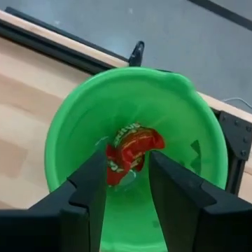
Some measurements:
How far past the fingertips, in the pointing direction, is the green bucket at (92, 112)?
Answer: 146 mm.
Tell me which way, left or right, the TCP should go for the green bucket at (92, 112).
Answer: Left.
